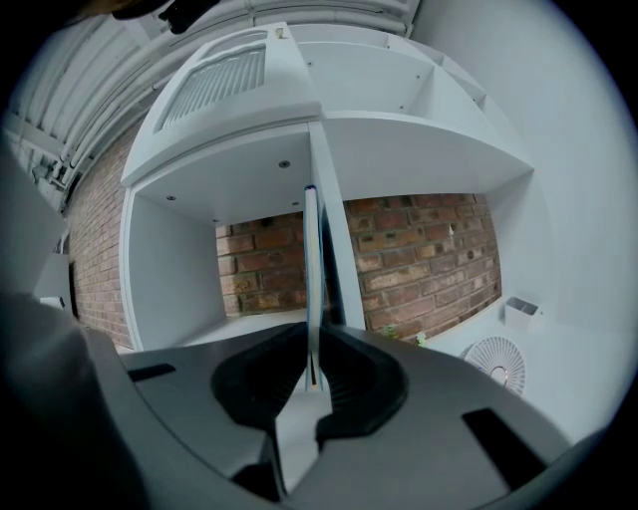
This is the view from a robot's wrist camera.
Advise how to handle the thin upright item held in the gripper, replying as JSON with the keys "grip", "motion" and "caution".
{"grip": "hold it firmly by its flat sides without squeezing hard", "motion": "keep it upright and move it slowly", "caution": "avoid knocking its edges against the white shelf panels"}

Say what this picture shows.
A wide-angle view from a gripper holding a thin, flat item upright in front of a white shelving unit, with a brick wall visible through its open compartments.

I'd like the distance from the camera to the spot at pixel (370, 134). Write numbers in words.
Six inches

In terms of distance from the camera, does the upright divider located at (337, 259) exceed the spot at pixel (437, 229)? Return a boolean.
False

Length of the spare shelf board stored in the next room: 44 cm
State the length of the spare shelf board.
44 cm

how far away is the spot at pixel (436, 148) from the camera in this shot
Write numbers in words.
Seven inches

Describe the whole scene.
A grey and black gripper holds a thin, flat item upright in front of a white shelving unit. Red-brown brick shows through the open compartments, and a small white fan sits on the right. White pipes run along the ceiling at the upper left.

